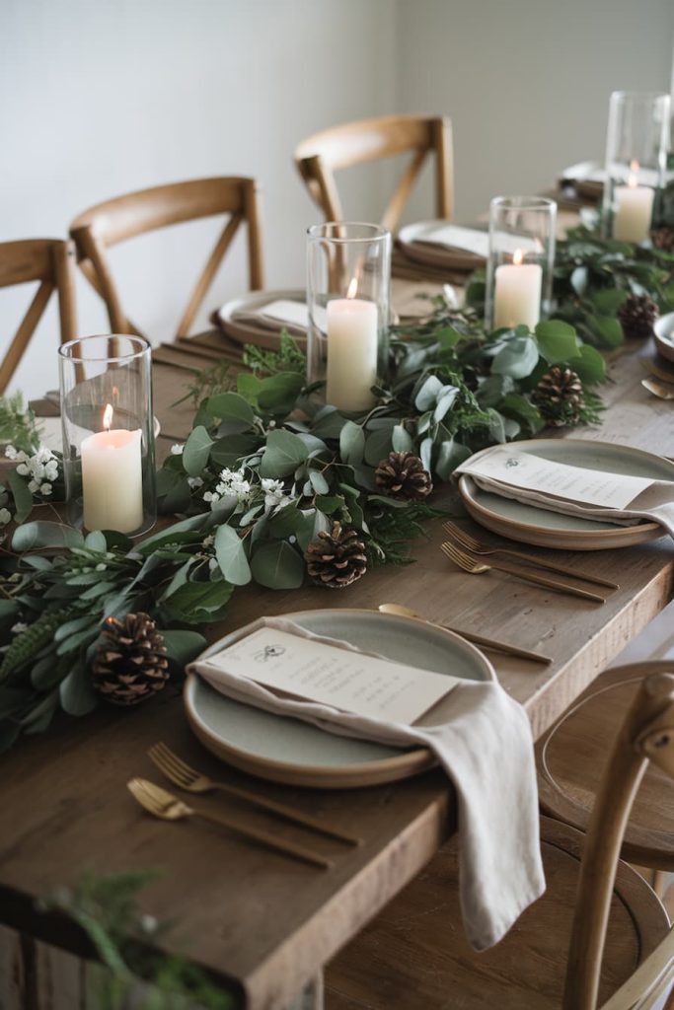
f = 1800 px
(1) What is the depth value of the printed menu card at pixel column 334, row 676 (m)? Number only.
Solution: 1.60
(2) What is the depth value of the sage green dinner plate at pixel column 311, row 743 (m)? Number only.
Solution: 1.52
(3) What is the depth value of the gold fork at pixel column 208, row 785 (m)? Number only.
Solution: 1.48
